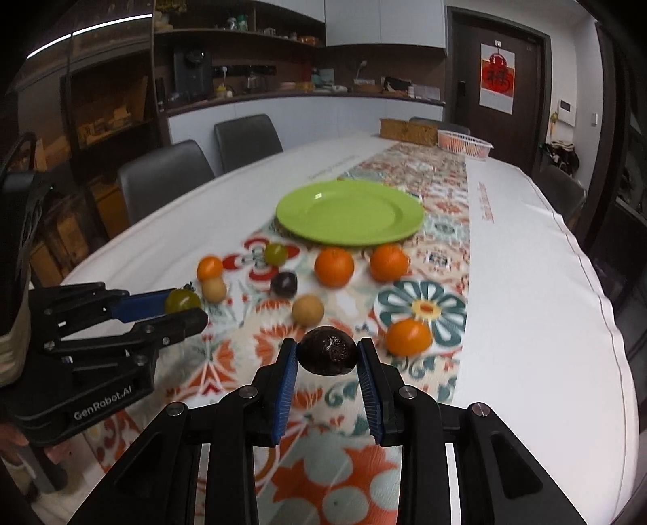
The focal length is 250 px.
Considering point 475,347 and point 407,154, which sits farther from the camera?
point 407,154

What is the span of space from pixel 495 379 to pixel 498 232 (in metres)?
0.295

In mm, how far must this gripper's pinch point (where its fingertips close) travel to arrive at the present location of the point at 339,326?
91

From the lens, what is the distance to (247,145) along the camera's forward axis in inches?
42.26

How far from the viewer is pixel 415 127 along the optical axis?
906 mm

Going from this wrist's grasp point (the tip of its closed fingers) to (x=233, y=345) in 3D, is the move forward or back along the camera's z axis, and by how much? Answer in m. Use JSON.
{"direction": "forward", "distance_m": 0.073}

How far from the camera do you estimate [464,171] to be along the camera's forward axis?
2.095ft

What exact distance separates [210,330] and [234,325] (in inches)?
0.99

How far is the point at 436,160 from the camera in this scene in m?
0.720

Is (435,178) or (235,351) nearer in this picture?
(235,351)

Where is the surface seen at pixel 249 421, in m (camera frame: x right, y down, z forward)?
(-0.023, 0.043, 0.063)

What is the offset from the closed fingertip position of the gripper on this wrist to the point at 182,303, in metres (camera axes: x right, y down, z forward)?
(-0.096, -0.020, 0.014)

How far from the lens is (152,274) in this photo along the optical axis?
0.928 feet

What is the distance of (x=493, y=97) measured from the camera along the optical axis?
4.741 feet

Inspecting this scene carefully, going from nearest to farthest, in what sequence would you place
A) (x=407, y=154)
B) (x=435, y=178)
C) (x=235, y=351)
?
(x=235, y=351) < (x=435, y=178) < (x=407, y=154)

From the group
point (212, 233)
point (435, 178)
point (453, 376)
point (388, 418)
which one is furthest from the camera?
point (435, 178)

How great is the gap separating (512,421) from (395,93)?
2.257 metres

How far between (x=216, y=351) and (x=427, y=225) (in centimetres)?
33.3

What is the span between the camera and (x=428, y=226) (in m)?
0.356

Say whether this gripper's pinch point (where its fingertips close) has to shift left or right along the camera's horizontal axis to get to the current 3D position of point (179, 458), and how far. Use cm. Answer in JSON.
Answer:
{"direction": "left", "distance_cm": 3.9}

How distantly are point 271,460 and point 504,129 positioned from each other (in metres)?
2.696

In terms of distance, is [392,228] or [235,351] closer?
[235,351]

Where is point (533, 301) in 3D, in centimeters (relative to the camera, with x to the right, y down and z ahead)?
(25.3, 2.9, 22.8)

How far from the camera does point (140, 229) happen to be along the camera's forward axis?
39.5cm

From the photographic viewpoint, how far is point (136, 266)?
0.978 ft

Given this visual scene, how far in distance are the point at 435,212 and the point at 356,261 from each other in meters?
0.211

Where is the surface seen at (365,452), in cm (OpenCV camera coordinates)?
(2.5, 11.5, 13.4)
